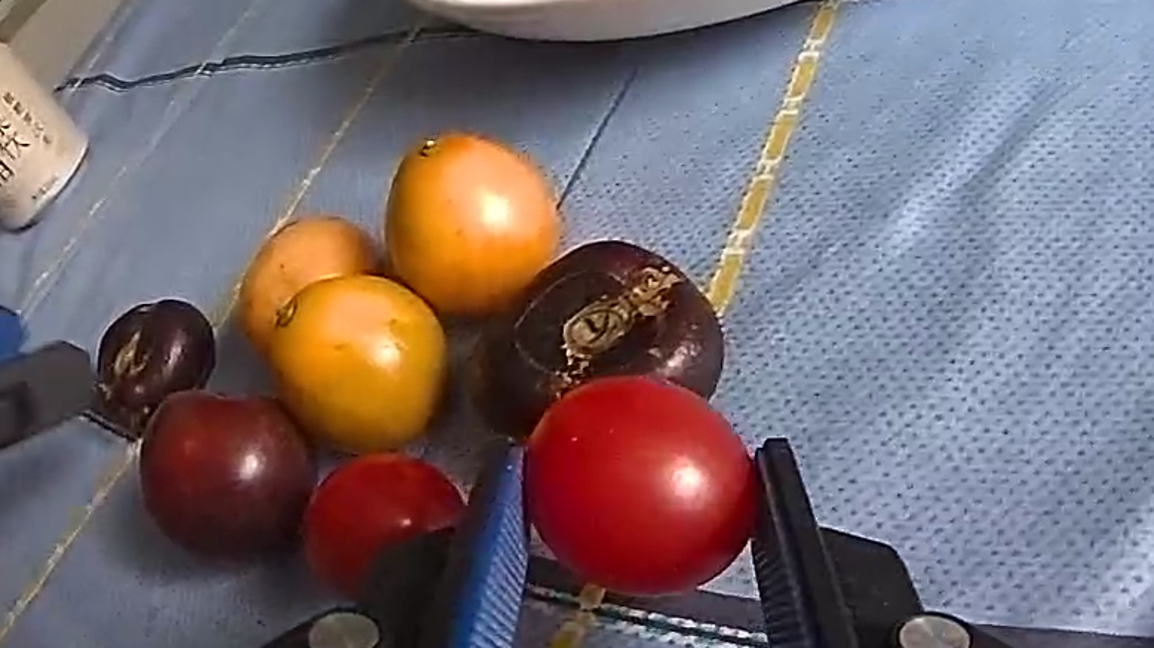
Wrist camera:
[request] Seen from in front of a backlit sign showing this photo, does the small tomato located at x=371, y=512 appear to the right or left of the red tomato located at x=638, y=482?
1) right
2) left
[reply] 2
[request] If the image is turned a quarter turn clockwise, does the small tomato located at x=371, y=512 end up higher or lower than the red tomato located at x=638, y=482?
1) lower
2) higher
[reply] 2
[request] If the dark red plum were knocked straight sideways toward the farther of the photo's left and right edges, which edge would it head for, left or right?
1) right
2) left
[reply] 1
